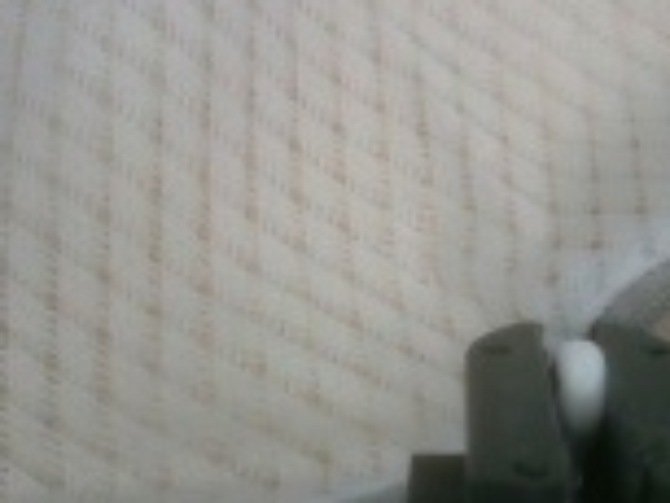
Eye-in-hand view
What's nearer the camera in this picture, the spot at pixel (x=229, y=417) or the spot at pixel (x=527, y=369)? the spot at pixel (x=527, y=369)
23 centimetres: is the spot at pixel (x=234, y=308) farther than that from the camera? no
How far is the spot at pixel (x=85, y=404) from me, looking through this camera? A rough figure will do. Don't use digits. fourteen centimetres
